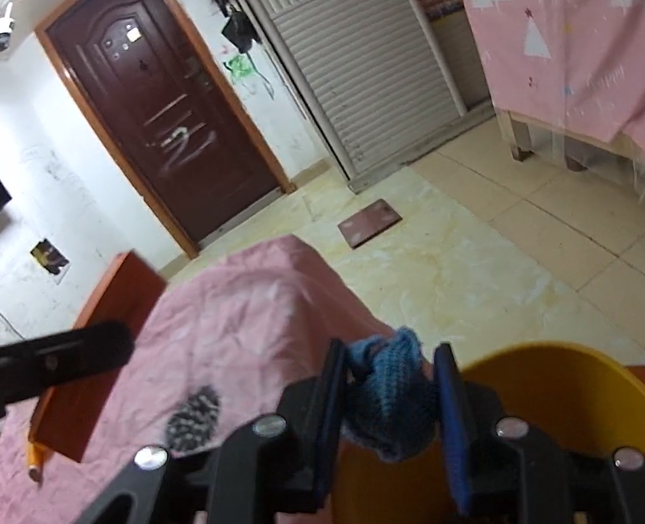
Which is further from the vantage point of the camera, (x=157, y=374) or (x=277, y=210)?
(x=277, y=210)

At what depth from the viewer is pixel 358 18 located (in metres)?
1.674

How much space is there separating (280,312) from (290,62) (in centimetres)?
177.6

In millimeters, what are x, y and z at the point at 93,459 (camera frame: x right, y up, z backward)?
(-193, -155, -249)

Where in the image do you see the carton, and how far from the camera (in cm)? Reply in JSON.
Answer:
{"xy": [82, 407], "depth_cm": 12.7}

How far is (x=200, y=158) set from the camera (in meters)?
2.518

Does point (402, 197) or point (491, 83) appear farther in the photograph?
point (402, 197)

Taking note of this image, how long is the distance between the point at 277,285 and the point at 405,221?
147.7cm

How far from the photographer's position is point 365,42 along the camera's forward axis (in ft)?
5.723

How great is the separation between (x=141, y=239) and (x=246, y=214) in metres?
0.802

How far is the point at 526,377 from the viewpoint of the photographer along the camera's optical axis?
10.59 inches

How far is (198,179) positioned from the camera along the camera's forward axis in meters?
2.575

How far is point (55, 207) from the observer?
6.247 feet

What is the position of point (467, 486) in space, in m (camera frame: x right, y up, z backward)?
(0.027, -0.045, -0.065)

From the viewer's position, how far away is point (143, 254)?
2673 mm

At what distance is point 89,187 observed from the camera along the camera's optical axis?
2.351 meters

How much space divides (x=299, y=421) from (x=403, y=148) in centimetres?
212.8

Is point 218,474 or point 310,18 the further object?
point 310,18

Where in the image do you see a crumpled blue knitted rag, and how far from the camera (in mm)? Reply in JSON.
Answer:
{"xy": [391, 407], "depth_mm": 100}
